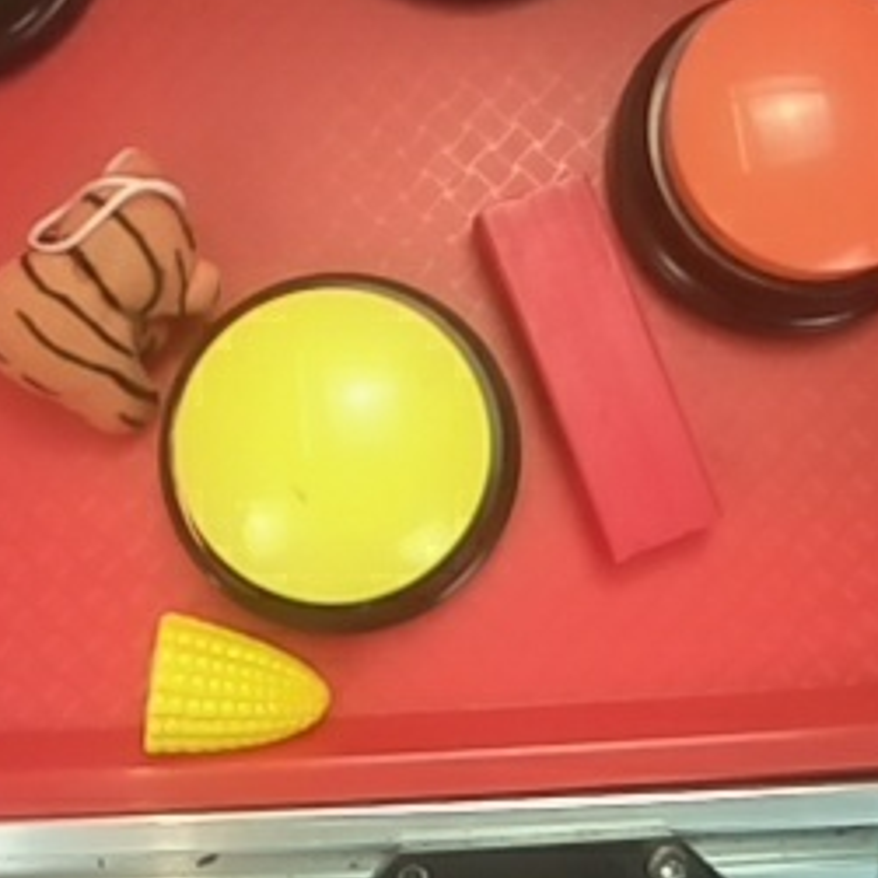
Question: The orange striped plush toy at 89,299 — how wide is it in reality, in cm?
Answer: 5.2 centimetres

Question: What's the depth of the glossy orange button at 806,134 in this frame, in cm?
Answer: 25.9 centimetres

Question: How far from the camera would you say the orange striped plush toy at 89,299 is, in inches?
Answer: 10.1 inches

